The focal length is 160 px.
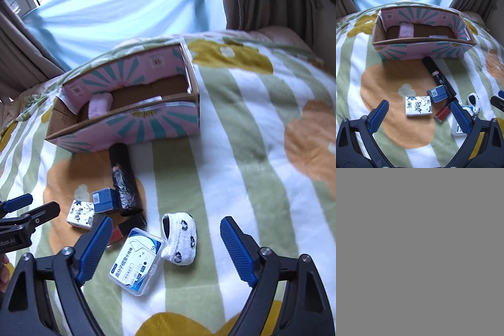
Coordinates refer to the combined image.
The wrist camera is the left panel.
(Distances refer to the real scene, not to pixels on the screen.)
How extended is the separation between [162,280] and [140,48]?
26.12 inches

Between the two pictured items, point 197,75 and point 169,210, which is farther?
point 197,75

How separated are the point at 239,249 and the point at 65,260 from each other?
9.7 cm

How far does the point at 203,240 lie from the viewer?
0.664 ft

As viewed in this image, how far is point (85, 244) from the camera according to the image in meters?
0.074

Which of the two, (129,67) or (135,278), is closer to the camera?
(135,278)

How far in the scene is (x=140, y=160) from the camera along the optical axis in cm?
29.4

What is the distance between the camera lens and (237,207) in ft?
0.705

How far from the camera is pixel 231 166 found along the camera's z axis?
250mm

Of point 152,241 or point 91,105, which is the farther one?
point 91,105

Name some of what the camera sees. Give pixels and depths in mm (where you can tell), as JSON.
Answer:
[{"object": "white baby sock", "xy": [180, 239], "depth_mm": 179}, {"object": "blue box", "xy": [102, 200], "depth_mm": 234}, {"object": "pink cardboard box", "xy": [138, 127], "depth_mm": 268}, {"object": "clear floss case", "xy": [137, 261]}, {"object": "tissue pack", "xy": [80, 216], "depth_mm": 237}, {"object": "long black package", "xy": [124, 183], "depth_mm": 252}]

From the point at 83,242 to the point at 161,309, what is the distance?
16.7 cm

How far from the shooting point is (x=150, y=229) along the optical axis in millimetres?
229

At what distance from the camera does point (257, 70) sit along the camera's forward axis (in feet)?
1.036

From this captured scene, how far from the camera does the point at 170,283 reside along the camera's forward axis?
0.175 m

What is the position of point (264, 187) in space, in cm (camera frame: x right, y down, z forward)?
(15.6, 2.9, 22.1)

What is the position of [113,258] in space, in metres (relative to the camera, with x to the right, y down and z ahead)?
(-0.087, 0.145, 0.214)

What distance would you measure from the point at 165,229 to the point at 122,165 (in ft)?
0.462
